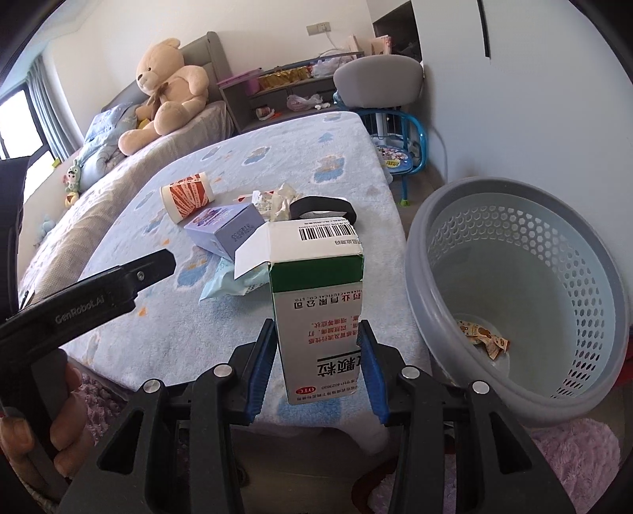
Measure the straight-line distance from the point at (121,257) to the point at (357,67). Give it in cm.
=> 91.2 cm
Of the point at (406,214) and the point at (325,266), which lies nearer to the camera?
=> the point at (325,266)
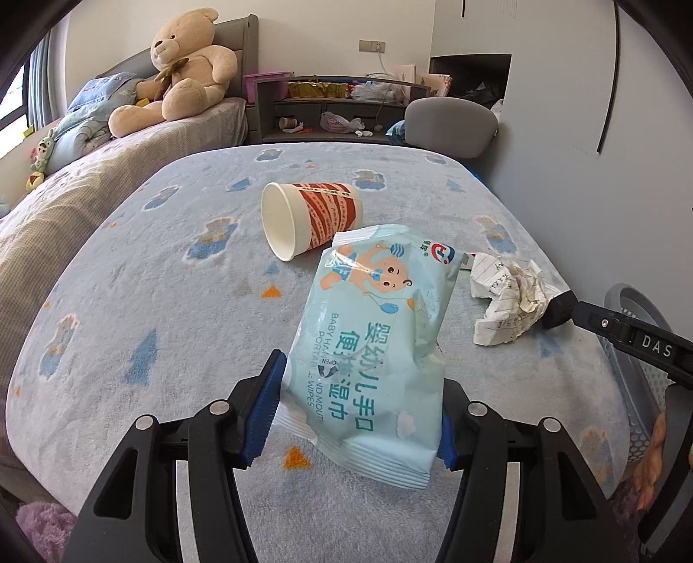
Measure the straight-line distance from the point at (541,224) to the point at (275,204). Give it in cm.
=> 76.7 cm
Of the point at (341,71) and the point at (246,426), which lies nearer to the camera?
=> the point at (246,426)
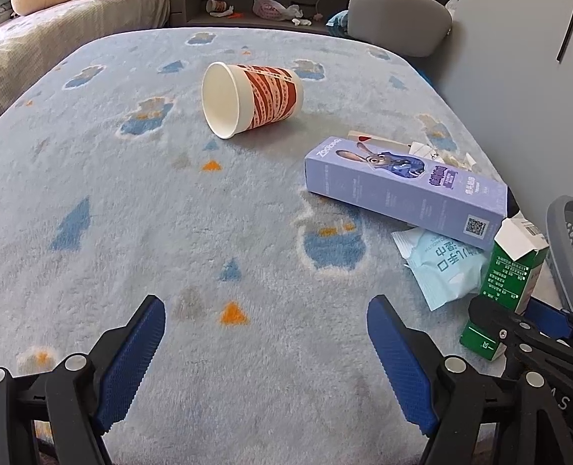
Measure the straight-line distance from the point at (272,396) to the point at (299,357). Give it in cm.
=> 2.7 cm
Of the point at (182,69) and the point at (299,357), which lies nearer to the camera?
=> the point at (299,357)
